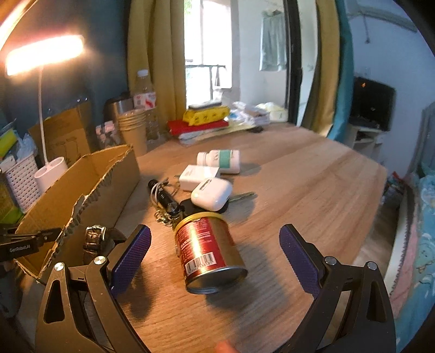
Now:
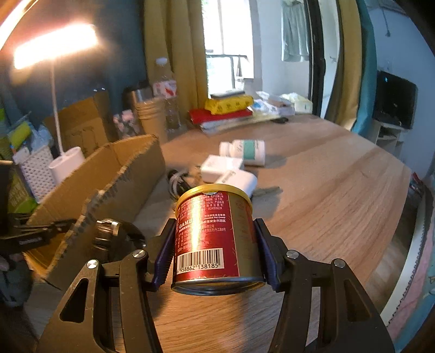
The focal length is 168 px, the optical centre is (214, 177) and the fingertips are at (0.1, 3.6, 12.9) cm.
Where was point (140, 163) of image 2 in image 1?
[117, 171]
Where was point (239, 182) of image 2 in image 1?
[215, 189]
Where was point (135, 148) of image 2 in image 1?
[111, 158]
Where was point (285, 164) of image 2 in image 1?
[259, 171]
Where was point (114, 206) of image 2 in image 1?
[98, 213]
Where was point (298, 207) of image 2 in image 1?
[273, 210]
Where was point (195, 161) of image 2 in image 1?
[174, 170]
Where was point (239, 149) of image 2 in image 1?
[215, 159]
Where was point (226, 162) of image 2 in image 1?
[203, 171]
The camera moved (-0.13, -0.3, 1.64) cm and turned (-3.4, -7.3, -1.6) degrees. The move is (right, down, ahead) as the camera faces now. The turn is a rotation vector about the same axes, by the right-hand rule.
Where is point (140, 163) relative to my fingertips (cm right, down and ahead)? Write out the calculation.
Same point in image 1: (117, 171)
Lens distortion: too large to triangulate
Depth: about 20.5 cm
Right of the camera: about -9.7 cm
Down from the camera: about -1.8 cm
From the fingertips = (right, down, depth) - fingertips = (-9.7, -1.8, 20.5) - (0.1, 3.6, 12.9) = (-9.8, -5.4, 7.6) cm
If I closed now, would that point be between the fingertips? no
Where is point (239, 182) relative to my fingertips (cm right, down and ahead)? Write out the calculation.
Same point in image 1: (215, 189)
Lens distortion: small
With the camera's turn undone = (215, 189) rotated by (3.4, 7.3, 1.6) degrees = (236, 179)
Parallax in x = 236 - 239 = -3 px, too small to triangulate
Depth: about 19.7 cm
Right of the camera = (x - centre x) * depth / focal length = (239 - 214) * 19.7 / 168 = 2.9 cm
Down from the camera = (y - centre y) * depth / focal length = (182 - 177) * 19.7 / 168 = 0.6 cm
From the fingertips = (right, down, depth) - fingertips = (2.9, 0.6, 19.7) - (0.1, 3.6, 12.9) = (2.8, -3.0, 6.8) cm
If I closed now, would that point be between the fingertips? no
